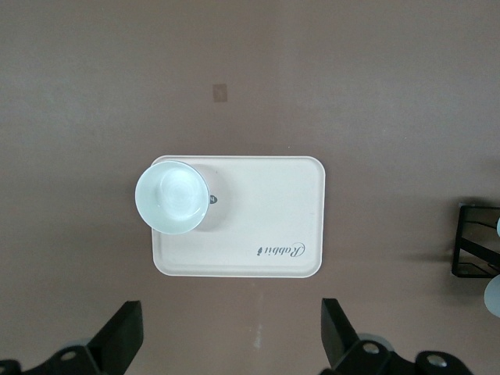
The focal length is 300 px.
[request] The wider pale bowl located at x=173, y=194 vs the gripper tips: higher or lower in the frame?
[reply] Higher
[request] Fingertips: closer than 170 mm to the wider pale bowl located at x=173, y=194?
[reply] No
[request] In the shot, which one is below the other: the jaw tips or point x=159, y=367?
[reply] Point x=159, y=367
